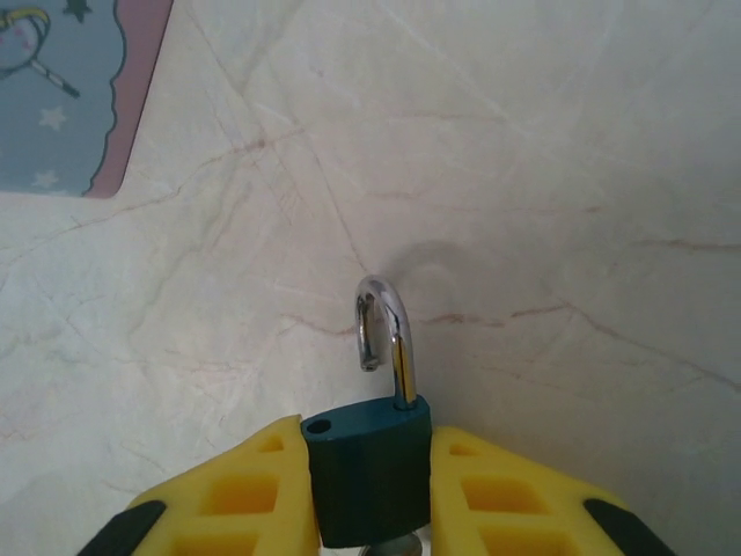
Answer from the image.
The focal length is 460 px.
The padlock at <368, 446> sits 14 millimeters from the gripper's fingertips.
